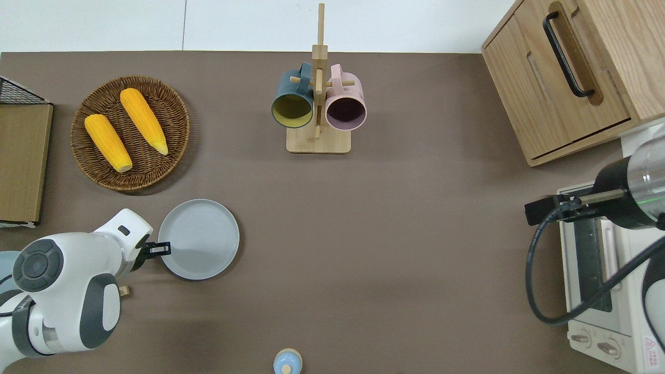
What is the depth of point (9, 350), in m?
0.505
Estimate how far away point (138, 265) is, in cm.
69.2
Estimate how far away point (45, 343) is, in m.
0.503
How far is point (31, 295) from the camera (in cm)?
47.8
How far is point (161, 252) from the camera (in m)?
0.750
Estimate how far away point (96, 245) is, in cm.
55.7
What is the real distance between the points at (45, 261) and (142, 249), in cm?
21.5
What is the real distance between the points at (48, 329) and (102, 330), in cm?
6.5
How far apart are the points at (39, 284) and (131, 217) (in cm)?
18.5
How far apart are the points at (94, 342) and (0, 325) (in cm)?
12.2
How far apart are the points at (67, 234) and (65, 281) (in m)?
0.078
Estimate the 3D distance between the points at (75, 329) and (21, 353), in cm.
8.9
